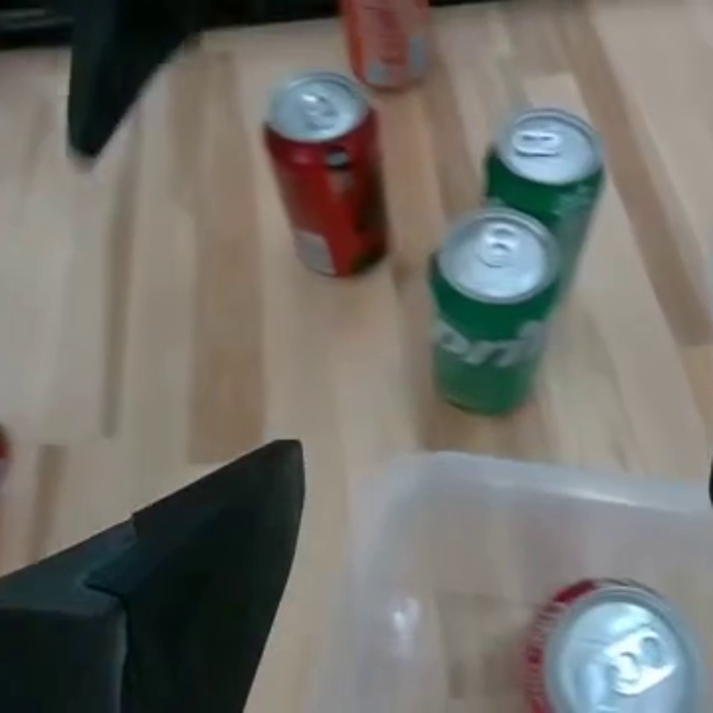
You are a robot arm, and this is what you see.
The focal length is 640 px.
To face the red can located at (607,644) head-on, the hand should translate 4.3 cm to the right and 10.9 cm down.
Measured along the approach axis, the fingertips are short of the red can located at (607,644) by 7.0 cm.
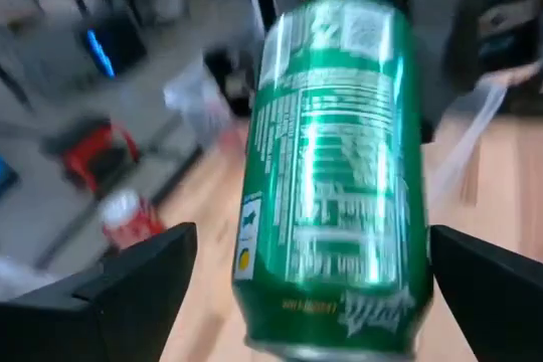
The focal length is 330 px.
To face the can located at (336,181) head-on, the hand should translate 0.4 cm to the right and 2.5 cm up.
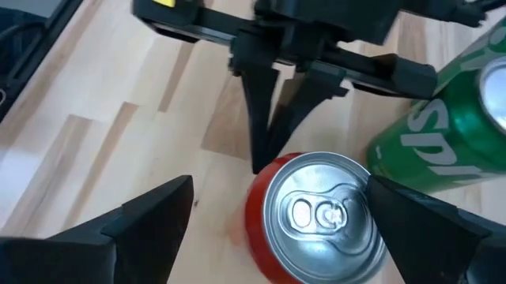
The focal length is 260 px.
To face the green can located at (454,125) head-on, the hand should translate 9.8 cm to the right and 1.6 cm up.
